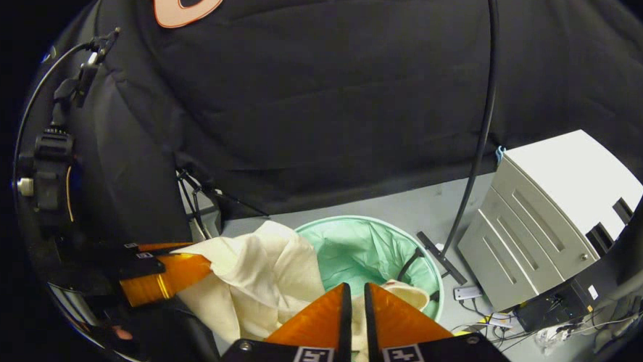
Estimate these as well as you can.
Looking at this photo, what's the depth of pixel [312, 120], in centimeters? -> 82.6
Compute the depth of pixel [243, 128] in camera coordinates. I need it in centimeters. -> 81.6
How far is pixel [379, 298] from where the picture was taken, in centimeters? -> 12.6
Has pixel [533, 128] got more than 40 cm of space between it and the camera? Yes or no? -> Yes.
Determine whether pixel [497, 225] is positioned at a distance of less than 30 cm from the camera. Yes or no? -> No.
